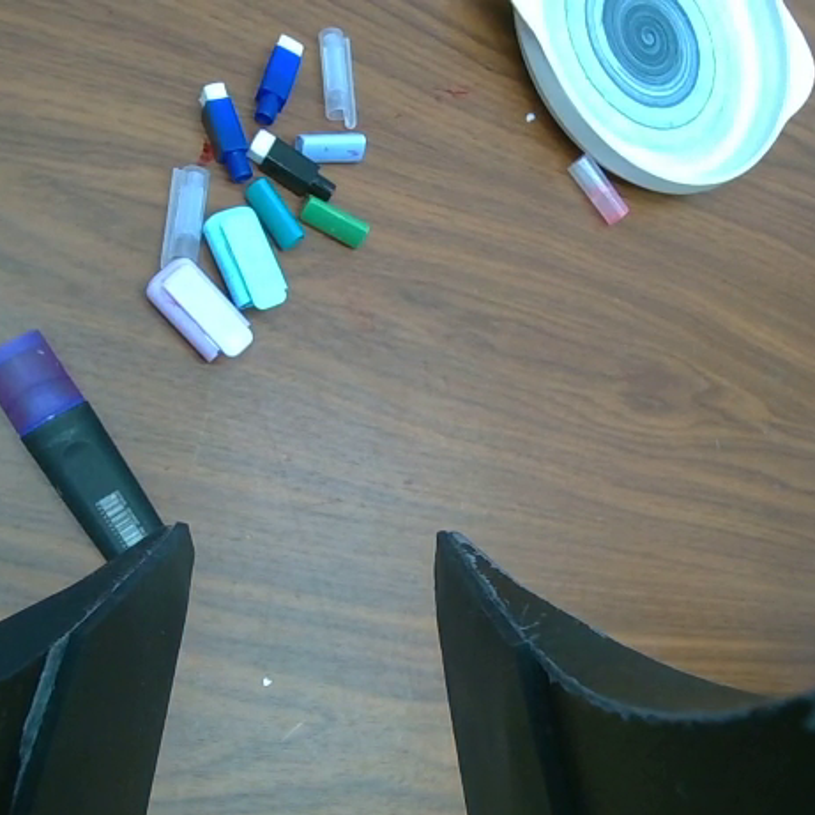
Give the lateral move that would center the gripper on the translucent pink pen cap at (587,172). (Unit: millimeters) Compared with the fingertips, the translucent pink pen cap at (587,172) sits off to the side by 137 mm to the right.
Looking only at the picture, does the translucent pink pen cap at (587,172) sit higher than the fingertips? Yes.
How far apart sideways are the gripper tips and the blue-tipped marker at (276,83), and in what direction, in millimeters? Relative to the jaws, the side-to-side position of the blue-tipped marker at (276,83) is 22 mm to the left.
